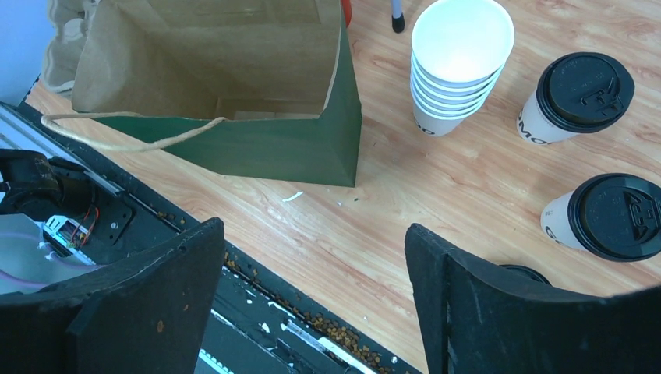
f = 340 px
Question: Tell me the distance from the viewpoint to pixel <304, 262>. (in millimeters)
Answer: Depth: 490 millimeters.

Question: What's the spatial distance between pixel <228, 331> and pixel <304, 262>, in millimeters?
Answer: It's about 152 millimeters.

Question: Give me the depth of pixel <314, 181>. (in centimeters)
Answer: Roughly 49.1 centimeters from the viewpoint.

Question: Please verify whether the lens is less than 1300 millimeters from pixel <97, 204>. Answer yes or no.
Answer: Yes

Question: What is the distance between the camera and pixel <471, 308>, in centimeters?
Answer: Looks like 7.9 centimeters.

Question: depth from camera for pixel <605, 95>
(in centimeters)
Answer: Approximately 34.6 centimeters.

